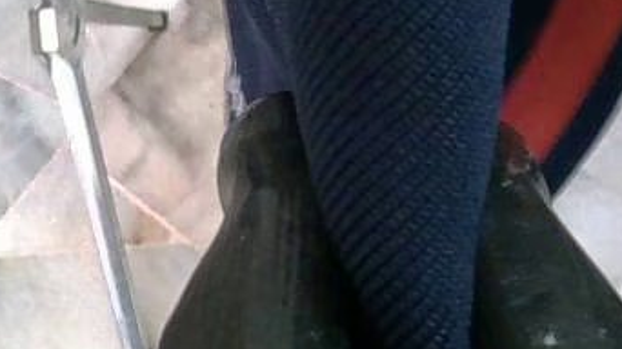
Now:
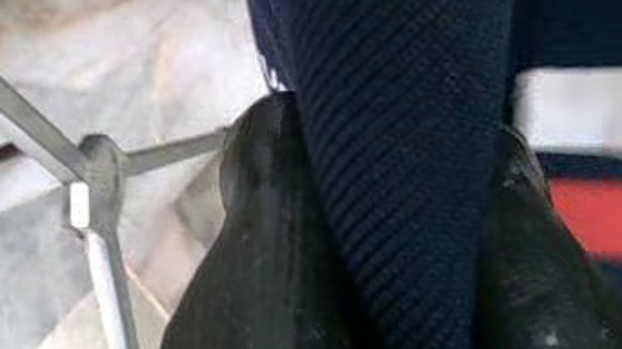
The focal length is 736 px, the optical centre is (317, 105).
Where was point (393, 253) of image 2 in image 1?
on the gripper
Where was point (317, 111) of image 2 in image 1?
on the gripper
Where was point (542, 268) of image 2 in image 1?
on the gripper
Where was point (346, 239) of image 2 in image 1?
on the gripper
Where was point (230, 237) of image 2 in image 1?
on the gripper
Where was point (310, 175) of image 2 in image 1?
on the gripper
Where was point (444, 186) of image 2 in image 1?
on the gripper
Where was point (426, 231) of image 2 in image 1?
on the gripper
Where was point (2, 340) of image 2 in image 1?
out of view
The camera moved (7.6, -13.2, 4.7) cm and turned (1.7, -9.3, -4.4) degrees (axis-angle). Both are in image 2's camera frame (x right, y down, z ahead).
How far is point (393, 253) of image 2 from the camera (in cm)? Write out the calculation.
Same point in image 1: it moves with the camera, so can't triangulate
Estimated depth ~ 5.8 cm
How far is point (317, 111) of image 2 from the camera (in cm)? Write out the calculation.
Same point in image 1: it moves with the camera, so can't triangulate
Estimated depth ~ 6.2 cm
